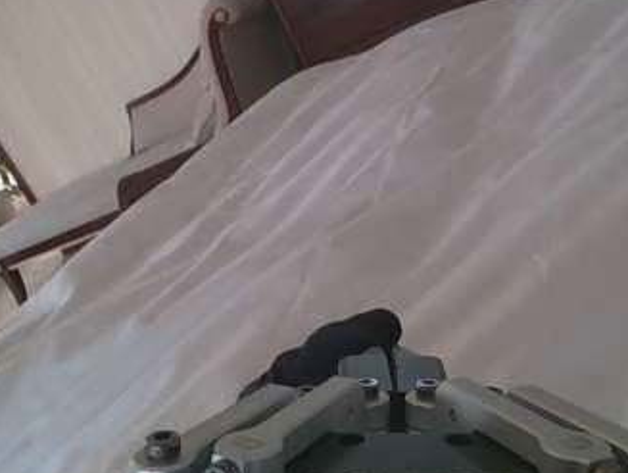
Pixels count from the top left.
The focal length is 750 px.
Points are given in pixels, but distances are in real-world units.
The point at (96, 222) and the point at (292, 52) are 1.21m apart.
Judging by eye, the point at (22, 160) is 4.40m from the camera.
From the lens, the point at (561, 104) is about 0.62m away.
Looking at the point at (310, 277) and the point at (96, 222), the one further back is the point at (96, 222).
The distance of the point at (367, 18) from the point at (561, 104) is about 2.43m.
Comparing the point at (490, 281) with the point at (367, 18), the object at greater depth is the point at (367, 18).
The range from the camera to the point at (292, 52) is 3.18m.
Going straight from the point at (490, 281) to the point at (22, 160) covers 4.39m.
